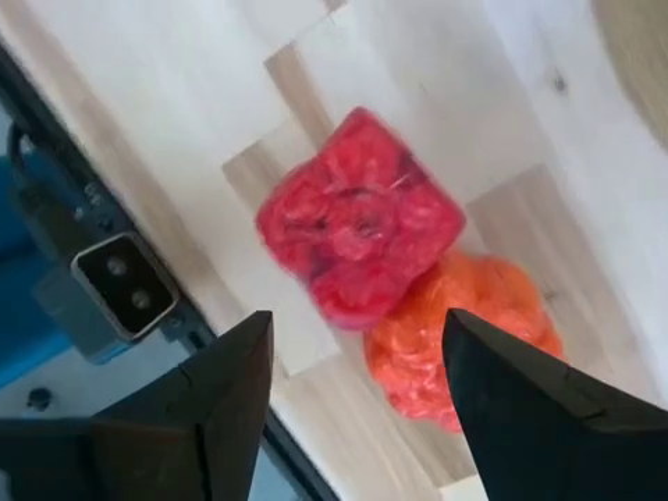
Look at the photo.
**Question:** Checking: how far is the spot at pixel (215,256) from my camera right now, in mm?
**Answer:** About 226 millimeters.

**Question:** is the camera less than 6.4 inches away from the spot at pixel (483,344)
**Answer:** Yes.

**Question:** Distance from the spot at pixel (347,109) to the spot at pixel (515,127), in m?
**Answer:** About 0.071 meters.

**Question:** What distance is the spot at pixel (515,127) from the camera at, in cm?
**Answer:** About 19.2 centimeters.

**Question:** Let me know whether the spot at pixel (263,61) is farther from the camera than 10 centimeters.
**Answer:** Yes.

